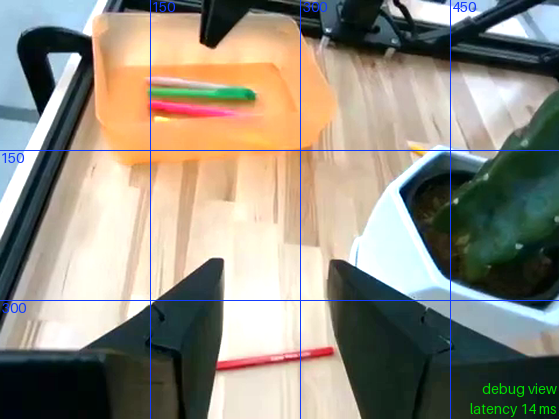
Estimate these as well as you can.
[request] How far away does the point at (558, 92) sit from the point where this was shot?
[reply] 0.20 m.
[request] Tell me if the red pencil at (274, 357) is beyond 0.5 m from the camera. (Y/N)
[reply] N
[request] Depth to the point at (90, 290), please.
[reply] Approximately 0.32 m.
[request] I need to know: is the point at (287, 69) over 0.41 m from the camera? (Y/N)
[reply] Y
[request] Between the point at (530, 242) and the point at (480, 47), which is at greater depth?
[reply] The point at (480, 47), I'd say.
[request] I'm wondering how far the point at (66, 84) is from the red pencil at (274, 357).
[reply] My estimate is 0.40 m.
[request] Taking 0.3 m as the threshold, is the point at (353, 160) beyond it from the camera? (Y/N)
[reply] Y
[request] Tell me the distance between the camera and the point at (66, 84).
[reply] It's 0.44 m away.
